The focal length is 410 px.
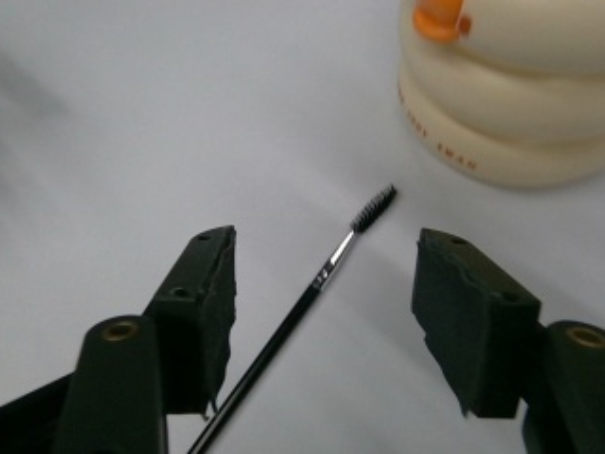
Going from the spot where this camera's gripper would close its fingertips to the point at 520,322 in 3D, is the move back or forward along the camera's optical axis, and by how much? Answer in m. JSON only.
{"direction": "back", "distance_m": 0.041}

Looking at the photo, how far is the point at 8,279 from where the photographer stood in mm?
221

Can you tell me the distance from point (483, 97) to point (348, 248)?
0.081 meters

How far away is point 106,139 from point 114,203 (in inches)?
1.84

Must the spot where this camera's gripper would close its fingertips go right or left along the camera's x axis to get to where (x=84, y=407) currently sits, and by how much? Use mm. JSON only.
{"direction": "left", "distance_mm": 31}

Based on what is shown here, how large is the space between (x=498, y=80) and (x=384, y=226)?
76 millimetres

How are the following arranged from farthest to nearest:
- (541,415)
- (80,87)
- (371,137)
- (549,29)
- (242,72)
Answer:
(80,87) > (242,72) > (371,137) > (549,29) > (541,415)

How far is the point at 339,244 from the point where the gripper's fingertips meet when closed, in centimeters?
7.4

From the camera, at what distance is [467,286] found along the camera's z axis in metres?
0.079

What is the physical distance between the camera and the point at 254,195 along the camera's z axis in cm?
20.5

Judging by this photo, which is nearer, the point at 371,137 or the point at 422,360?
the point at 422,360

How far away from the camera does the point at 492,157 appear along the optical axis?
6.23 inches

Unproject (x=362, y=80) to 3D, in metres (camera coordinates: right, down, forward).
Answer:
(0.031, -0.077, 0.216)

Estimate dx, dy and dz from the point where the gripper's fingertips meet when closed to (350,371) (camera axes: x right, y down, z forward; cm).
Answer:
(1.5, 5.2, 5.3)

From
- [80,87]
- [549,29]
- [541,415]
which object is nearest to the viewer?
[541,415]

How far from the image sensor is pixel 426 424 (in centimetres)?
15.3

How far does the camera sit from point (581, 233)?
16.6 centimetres

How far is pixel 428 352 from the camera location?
16.2cm

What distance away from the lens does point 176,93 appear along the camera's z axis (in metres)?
0.243

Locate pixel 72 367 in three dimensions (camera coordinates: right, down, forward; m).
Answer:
(-0.111, 0.068, 0.193)

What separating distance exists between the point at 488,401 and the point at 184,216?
169mm

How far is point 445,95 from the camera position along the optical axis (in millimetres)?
145

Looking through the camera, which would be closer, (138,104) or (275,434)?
(275,434)

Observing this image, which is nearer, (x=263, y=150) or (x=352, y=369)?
(x=352, y=369)

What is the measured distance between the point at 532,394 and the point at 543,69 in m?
0.087

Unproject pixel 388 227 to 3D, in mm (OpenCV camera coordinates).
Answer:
(38, 0, 184)

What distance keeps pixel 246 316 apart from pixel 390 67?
0.146 metres
